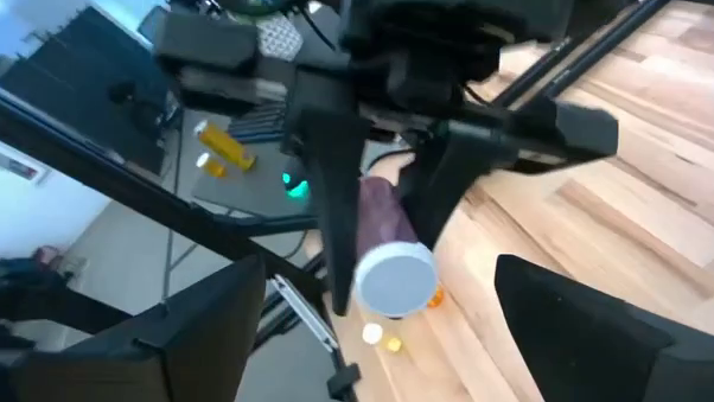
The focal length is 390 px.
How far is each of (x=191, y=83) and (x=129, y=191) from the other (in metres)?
0.368

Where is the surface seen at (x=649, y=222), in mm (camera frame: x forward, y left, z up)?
(444, -335, -24)

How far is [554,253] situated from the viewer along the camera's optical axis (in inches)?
19.36

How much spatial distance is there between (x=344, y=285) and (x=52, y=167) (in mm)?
420

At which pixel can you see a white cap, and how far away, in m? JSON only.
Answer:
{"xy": [396, 280], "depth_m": 0.126}

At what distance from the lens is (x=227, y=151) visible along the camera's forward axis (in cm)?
96.2

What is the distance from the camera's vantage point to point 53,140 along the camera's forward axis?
0.397m

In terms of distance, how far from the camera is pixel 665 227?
17.02 inches

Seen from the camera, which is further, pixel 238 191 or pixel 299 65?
pixel 238 191

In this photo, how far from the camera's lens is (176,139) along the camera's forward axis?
3.924 m

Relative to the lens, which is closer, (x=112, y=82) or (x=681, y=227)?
(x=681, y=227)

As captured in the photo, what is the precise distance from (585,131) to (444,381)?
425 mm

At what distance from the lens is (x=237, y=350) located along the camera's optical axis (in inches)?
3.39

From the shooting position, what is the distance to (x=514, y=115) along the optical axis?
6.57 inches

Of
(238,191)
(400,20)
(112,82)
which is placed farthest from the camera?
(112,82)

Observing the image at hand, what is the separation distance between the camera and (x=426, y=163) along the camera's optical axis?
16.6cm

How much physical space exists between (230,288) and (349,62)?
9.8 cm

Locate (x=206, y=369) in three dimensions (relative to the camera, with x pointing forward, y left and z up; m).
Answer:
(0.072, 0.029, -0.032)
